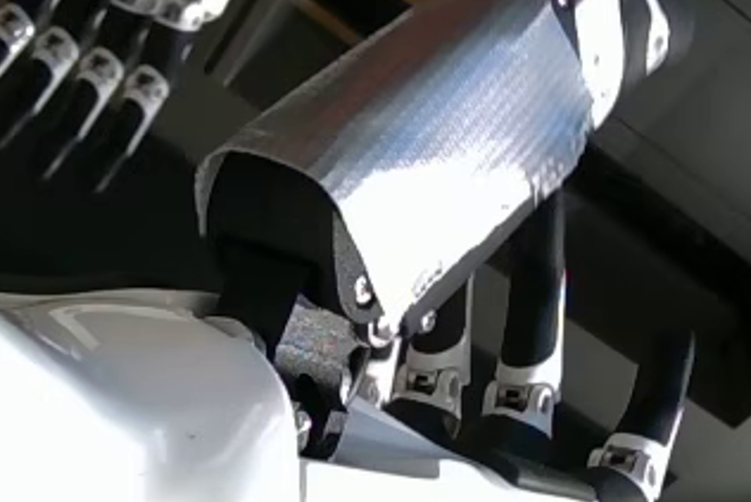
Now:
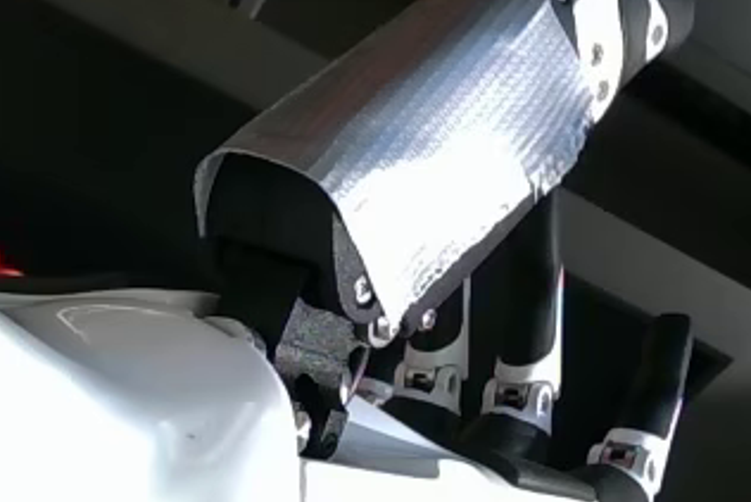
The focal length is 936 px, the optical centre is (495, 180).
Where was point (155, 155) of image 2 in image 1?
[109, 214]
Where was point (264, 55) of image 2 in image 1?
[233, 125]
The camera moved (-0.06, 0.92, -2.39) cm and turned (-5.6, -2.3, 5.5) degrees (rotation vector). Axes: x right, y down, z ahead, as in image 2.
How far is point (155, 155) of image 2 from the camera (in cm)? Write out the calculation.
Same point in image 1: (109, 214)
Lens distortion: small
With the camera's turn undone = (109, 214) rotated by (5.6, 2.3, -5.5) degrees = (153, 157)
Disparity in x = 153 - 155 = -2 px, too small to triangulate
Depth ≈ 288.5 cm
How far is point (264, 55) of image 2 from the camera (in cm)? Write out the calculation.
Same point in image 1: (233, 125)
Lens distortion: small
With the camera's turn undone = (233, 125) rotated by (5.6, 2.3, -5.5) degrees = (262, 57)
Disparity in x = 262 - 264 = -2 px, too small to triangulate
Depth ≈ 222.1 cm
